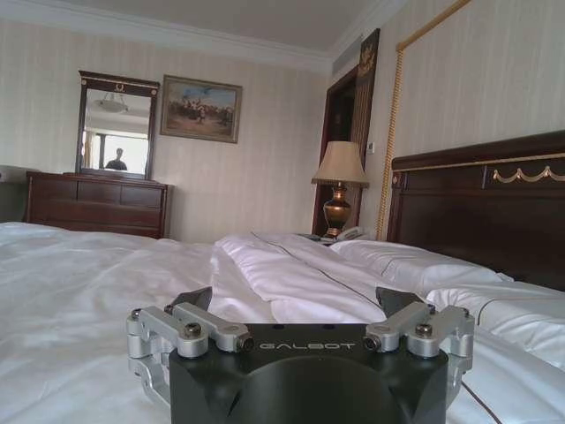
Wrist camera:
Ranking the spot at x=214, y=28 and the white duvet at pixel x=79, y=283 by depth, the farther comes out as the spot at x=214, y=28.
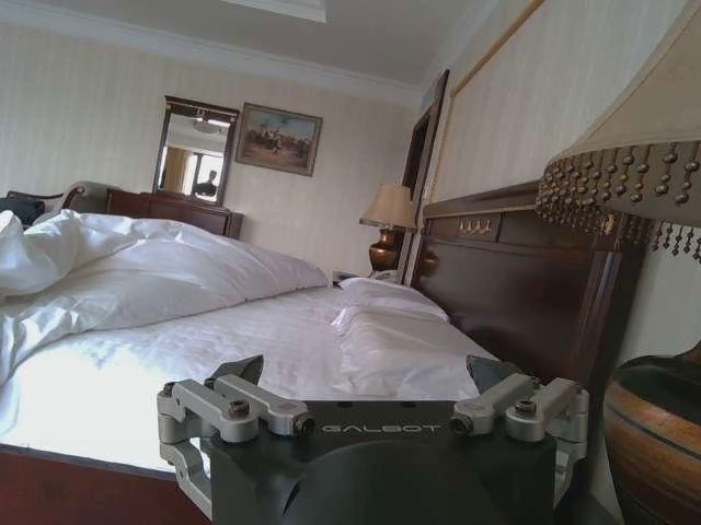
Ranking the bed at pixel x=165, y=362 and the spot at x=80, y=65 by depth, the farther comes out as the spot at x=80, y=65.
